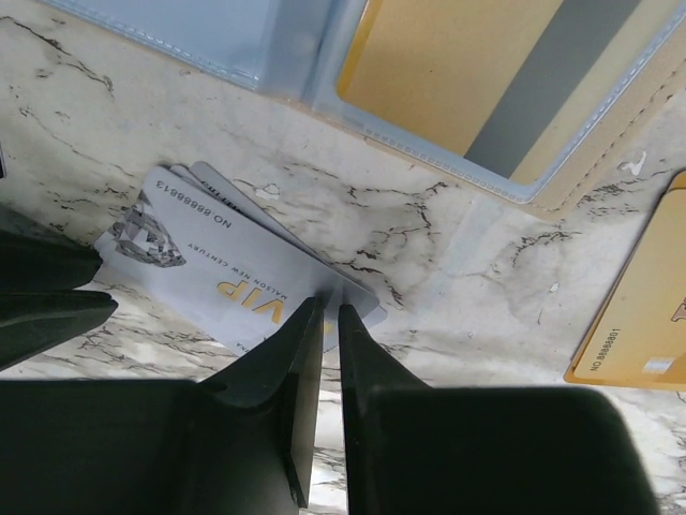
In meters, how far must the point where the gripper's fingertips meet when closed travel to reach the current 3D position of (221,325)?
0.047

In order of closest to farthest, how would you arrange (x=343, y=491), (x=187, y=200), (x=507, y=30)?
(x=507, y=30) → (x=187, y=200) → (x=343, y=491)

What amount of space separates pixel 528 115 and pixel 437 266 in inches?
2.28

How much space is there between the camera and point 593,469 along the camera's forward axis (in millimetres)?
30

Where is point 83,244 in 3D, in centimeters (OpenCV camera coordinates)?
(-9.5, -0.7, 15.0)

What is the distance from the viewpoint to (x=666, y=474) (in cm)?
21.4

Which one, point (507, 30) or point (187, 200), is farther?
point (187, 200)

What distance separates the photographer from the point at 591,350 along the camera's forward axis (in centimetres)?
15.6

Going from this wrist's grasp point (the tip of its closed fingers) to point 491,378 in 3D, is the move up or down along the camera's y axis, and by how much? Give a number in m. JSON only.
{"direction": "down", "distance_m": 0.030}

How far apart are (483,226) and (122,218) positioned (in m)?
0.118

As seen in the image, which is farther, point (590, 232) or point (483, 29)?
point (590, 232)

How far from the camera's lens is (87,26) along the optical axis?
0.333 ft

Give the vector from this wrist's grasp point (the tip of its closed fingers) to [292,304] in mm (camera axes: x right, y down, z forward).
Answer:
(-14, -3, 6)

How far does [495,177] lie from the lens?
0.105m

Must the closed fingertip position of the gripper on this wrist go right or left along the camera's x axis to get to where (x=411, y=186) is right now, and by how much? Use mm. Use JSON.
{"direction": "right", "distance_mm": 25}

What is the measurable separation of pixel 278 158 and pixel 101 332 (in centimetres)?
12.5

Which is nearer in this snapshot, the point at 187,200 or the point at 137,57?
the point at 137,57

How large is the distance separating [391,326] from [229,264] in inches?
2.54

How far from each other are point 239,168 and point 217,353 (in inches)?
3.72

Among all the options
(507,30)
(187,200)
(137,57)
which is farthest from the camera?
(187,200)

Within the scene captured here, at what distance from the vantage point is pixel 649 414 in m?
0.182

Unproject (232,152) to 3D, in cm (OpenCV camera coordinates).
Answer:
(-3.3, -3.1, 12.0)

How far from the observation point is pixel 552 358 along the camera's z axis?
6.46 inches

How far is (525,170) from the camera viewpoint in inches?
4.05

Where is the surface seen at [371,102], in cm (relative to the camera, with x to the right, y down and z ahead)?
(0.6, -3.7, 9.8)

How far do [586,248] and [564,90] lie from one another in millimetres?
57

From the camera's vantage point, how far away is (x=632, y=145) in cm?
10.7
